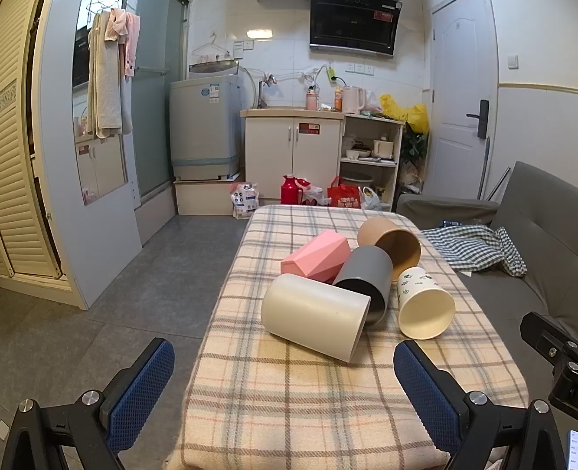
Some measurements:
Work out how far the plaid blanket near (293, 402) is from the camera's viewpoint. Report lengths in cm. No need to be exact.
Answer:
21 centimetres
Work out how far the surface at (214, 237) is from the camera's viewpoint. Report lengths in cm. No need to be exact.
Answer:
169 centimetres
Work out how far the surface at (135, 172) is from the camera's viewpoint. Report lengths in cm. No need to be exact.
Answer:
142 centimetres
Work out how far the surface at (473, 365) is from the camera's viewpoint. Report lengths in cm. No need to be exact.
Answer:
23 centimetres
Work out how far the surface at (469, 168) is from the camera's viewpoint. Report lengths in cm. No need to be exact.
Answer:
141 centimetres
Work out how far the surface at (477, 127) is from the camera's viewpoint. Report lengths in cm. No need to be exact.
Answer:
128 centimetres
